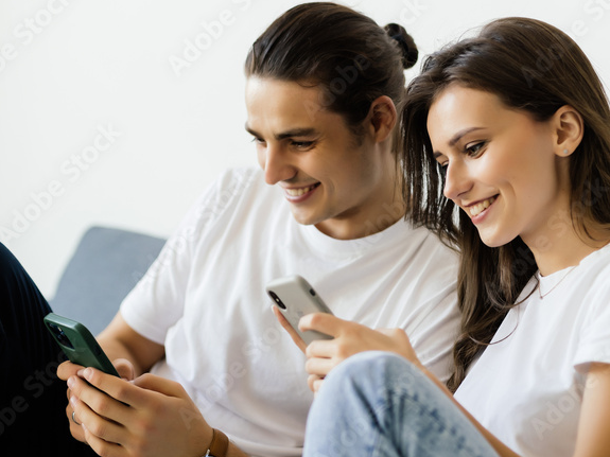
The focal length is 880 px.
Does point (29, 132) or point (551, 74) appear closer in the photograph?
point (551, 74)

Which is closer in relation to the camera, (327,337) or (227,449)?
(327,337)

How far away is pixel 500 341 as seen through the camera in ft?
3.89

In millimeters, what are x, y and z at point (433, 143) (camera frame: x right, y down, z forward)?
(170, -112, 1168)

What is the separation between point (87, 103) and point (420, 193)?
1427 millimetres

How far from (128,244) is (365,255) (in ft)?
2.40

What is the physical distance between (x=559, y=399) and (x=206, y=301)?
0.64m

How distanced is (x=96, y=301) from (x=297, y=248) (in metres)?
0.63

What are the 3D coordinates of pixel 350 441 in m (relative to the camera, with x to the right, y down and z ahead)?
(0.04, 0.20, 0.81)

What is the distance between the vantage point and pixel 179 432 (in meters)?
1.17

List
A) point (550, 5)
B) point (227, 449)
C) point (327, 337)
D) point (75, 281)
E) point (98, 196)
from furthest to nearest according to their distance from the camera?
point (98, 196) → point (75, 281) → point (550, 5) → point (227, 449) → point (327, 337)

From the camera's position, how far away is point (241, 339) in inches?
55.5

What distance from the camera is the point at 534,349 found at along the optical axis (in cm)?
109

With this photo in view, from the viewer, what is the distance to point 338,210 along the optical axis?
139cm

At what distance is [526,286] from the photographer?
121cm

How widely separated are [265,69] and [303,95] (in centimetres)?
8

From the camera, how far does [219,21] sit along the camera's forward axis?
6.79ft

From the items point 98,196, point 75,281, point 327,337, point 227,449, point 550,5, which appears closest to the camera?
point 327,337

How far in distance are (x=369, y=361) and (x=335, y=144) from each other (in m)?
0.58

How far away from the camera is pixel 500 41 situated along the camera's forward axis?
44.3 inches

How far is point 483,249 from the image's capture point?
1.27 metres

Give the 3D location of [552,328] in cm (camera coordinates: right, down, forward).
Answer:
(30, 12, 106)

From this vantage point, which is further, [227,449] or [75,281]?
[75,281]
